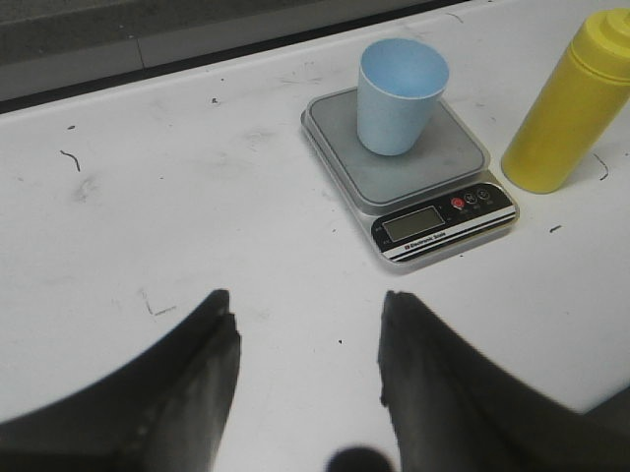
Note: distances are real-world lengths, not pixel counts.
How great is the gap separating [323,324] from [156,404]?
1.085 ft

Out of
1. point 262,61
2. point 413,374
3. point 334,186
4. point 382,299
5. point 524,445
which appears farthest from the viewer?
point 262,61

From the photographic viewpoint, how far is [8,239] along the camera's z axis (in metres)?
0.418

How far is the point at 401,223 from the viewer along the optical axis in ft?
1.407

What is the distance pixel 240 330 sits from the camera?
386mm

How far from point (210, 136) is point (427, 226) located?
240 millimetres

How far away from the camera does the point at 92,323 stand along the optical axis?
0.382 meters

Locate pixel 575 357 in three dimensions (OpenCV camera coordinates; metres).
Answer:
(0.209, 0.116, 0.392)

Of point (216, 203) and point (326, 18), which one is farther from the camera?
point (326, 18)

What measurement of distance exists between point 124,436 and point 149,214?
15.86 inches

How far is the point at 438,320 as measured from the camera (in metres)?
0.103

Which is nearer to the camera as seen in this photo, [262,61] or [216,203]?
[216,203]

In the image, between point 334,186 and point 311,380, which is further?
point 334,186

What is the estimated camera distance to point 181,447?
79mm

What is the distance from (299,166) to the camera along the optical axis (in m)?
0.487

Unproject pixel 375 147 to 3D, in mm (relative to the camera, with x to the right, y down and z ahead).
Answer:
(55, -62, 442)

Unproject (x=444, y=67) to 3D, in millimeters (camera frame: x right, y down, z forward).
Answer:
(107, -122, 403)

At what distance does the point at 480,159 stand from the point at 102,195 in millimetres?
357

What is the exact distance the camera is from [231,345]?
0.116m

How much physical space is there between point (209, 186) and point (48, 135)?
175mm

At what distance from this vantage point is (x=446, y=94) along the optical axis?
566 mm

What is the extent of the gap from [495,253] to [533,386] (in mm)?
120

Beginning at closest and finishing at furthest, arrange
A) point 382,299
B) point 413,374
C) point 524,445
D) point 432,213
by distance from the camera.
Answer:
1. point 524,445
2. point 413,374
3. point 382,299
4. point 432,213
